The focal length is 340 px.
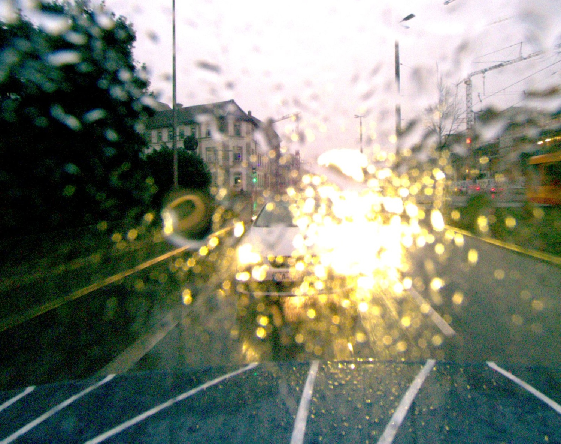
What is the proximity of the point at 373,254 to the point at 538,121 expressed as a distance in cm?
8666

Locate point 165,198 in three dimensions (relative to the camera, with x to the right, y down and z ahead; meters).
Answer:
(-4.78, -1.08, 15.07)

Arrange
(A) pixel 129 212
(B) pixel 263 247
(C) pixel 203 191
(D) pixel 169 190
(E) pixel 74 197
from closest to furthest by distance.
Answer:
1. (B) pixel 263 247
2. (E) pixel 74 197
3. (A) pixel 129 212
4. (D) pixel 169 190
5. (C) pixel 203 191

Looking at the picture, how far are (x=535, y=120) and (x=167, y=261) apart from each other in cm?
8608

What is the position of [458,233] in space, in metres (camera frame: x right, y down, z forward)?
(5.63, 0.37, 10.20)

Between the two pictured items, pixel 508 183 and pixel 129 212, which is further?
pixel 508 183

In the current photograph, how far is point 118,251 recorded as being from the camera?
27.9 feet

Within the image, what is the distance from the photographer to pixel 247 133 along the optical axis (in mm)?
52389

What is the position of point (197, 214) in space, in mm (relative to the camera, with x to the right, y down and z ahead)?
(-3083, -342, 13547)

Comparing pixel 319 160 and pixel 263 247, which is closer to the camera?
pixel 263 247

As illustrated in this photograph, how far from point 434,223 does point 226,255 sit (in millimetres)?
8359

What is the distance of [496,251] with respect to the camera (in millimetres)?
7792

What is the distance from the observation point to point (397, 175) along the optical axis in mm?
21724

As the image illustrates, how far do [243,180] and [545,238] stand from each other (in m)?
46.8

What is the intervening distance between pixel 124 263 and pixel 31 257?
97.3 inches

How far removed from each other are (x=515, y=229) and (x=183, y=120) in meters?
53.7

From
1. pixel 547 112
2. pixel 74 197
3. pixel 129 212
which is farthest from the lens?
pixel 547 112

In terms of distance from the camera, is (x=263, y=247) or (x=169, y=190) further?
(x=169, y=190)

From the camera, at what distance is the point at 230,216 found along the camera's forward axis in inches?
718

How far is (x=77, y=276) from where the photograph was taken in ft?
23.5

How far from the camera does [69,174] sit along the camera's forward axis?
420 inches

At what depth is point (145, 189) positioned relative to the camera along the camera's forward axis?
1286 centimetres

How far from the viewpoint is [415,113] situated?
15.8 meters
